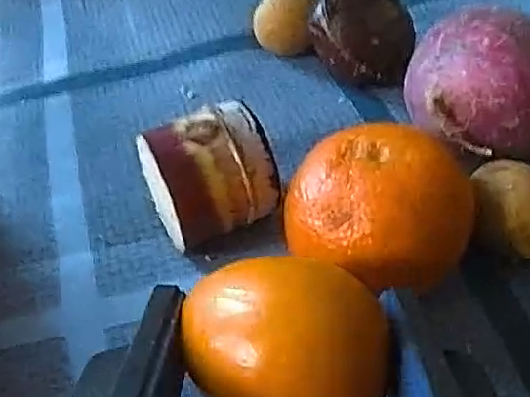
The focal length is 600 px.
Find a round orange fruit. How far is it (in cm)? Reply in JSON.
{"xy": [285, 344], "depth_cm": 9.3}
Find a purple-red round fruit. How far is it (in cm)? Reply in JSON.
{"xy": [486, 80], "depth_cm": 15.1}
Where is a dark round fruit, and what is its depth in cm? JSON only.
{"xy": [361, 27], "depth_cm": 20.3}
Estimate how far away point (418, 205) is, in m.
0.133
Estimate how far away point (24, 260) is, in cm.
16.5
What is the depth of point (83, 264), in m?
0.163
